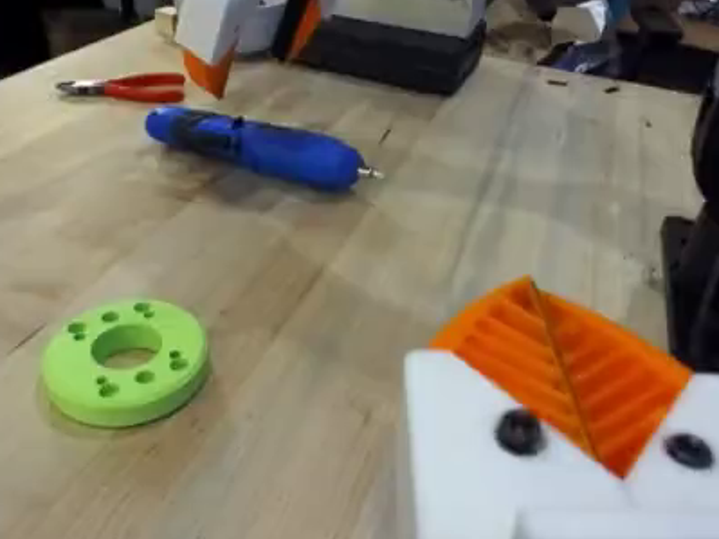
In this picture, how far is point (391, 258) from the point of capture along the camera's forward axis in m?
0.503

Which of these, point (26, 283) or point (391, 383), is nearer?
point (391, 383)

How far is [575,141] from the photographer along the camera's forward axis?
71.1 cm

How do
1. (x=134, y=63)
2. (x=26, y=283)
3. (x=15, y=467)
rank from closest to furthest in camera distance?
(x=15, y=467) → (x=26, y=283) → (x=134, y=63)

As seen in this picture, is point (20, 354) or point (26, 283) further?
point (26, 283)

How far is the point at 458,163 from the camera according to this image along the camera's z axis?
2.125 feet

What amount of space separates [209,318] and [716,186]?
1.099 ft

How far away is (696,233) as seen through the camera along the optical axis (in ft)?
1.537

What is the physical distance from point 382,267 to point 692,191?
0.349 meters

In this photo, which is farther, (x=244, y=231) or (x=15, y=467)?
(x=244, y=231)

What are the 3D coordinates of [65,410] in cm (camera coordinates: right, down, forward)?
(-15.5, 7.4, 34.9)

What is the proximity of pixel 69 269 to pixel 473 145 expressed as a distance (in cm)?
41.0

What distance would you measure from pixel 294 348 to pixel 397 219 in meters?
0.182

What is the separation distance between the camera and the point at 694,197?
0.625 metres

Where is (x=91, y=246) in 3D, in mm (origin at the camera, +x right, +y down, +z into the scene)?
(-197, -17, 488)

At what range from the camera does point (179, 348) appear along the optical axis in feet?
1.230

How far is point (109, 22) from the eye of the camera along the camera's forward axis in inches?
86.02

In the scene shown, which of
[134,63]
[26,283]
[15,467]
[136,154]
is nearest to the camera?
[15,467]

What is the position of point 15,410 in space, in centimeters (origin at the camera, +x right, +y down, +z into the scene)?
(-18.6, 7.6, 35.8)

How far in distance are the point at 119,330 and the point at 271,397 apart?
0.098 m

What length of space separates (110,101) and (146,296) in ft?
1.150

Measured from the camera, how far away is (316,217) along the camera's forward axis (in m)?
0.544

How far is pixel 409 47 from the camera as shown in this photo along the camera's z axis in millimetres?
774
